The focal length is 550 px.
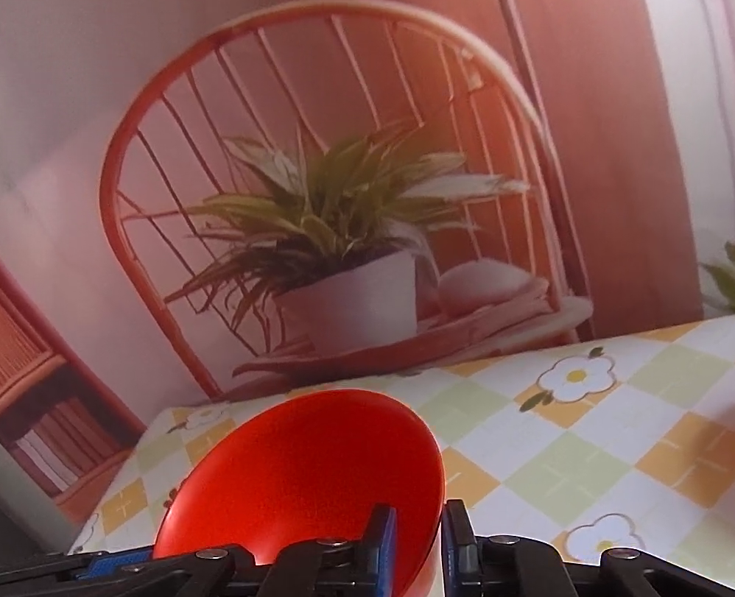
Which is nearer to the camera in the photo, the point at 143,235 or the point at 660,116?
the point at 660,116

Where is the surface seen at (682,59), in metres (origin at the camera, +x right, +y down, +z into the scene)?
(0.248, -0.208, 0.369)

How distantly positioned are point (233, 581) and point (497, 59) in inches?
16.08

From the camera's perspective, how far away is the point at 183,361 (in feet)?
1.918

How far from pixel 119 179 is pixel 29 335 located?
24.8 centimetres

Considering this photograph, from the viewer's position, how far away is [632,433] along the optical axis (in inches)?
11.68

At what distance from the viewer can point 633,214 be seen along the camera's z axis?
44.9cm

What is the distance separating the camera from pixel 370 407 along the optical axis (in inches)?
7.11

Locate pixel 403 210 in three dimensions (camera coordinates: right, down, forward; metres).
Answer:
(0.030, -0.078, 0.478)

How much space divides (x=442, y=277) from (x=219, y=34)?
0.966ft

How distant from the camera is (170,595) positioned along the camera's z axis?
0.074m

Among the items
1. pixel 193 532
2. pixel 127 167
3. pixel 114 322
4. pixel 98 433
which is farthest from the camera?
pixel 98 433

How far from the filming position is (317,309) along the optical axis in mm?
540

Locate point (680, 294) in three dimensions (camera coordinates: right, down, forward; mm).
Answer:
(299, -13, 471)

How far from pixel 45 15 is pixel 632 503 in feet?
1.875

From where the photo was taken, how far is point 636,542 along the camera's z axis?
23.5 centimetres

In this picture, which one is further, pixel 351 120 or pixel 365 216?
pixel 365 216

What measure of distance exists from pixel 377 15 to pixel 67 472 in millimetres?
666

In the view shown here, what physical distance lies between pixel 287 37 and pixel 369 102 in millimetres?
85

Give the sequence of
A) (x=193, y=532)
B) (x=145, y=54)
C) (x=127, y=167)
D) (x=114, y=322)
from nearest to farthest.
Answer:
1. (x=193, y=532)
2. (x=145, y=54)
3. (x=127, y=167)
4. (x=114, y=322)

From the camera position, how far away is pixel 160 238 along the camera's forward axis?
1.621 feet

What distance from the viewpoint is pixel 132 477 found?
499mm

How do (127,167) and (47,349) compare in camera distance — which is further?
(47,349)
